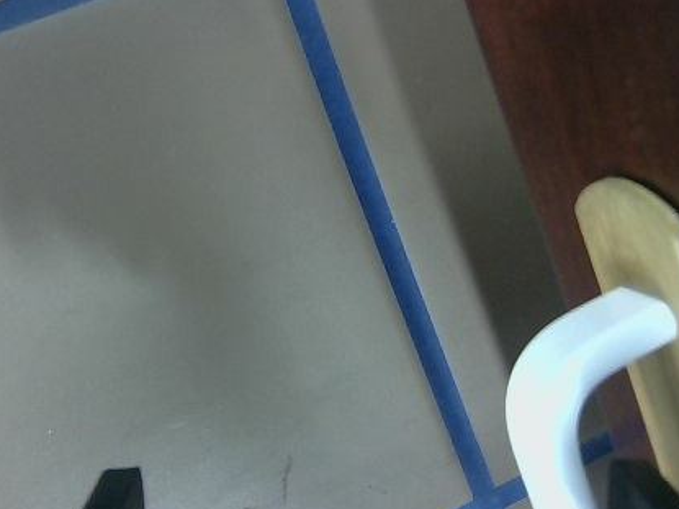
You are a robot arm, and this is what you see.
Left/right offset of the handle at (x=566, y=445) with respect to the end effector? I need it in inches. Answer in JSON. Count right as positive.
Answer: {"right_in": 1.3}
